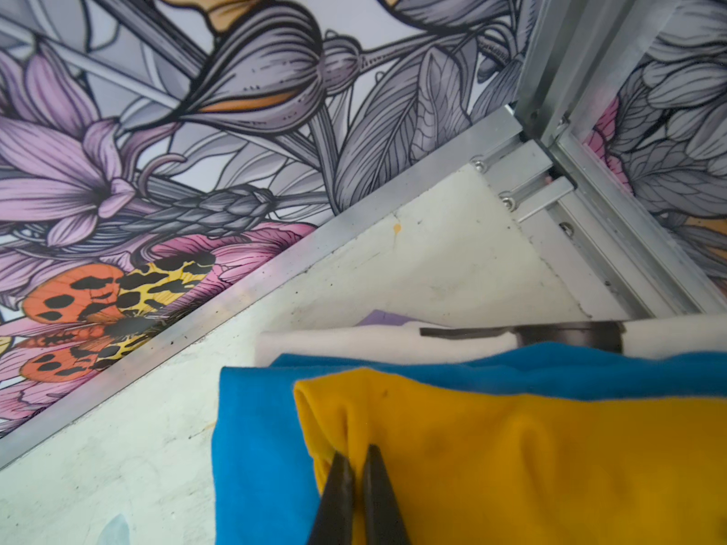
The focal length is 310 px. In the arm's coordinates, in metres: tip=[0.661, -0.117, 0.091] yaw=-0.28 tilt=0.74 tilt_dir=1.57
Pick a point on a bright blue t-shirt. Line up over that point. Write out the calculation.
Bright blue t-shirt: pixel (255, 448)
Spot straight below the gripper: (388, 421)
Error right in the image ≈ -0.050 m
Error up in the image ≈ -0.004 m
Image right, in the arm's axes = (cos(yaw), sin(yaw)) = (cos(-0.28), sin(-0.28)) = (0.961, -0.276)
Image up, in the arm's axes = (-sin(yaw), cos(yaw)) = (0.276, 0.961)
Move = error right × image right + error up × image up = -0.050 × (0.961, -0.276) + (-0.004) × (0.276, 0.961) = (-0.049, 0.010) m
Target = tip + move = (0.661, -0.117) + (-0.049, 0.010) = (0.612, -0.107) m
Length of the move = √((-0.049)² + 0.010²) = 0.050 m
Lined up already (within 0.02 m)? 0.050 ≥ 0.02, so no
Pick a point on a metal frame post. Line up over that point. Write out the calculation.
Metal frame post: pixel (554, 68)
Spot straight below the gripper: (388, 421)
Error right in the image ≈ 0.100 m
Error up in the image ≈ 0.177 m
Image right, in the arm's axes = (cos(yaw), sin(yaw)) = (cos(-0.28), sin(-0.28)) = (0.961, -0.276)
Image up, in the arm's axes = (-sin(yaw), cos(yaw)) = (0.276, 0.961)
Move = error right × image right + error up × image up = 0.100 × (0.961, -0.276) + 0.177 × (0.276, 0.961) = (0.145, 0.142) m
Target = tip + move = (0.661, -0.117) + (0.145, 0.142) = (0.806, 0.025) m
Length of the move = √(0.145² + 0.142²) = 0.203 m
Lined up already (within 0.02 m)? 0.203 ≥ 0.02, so no
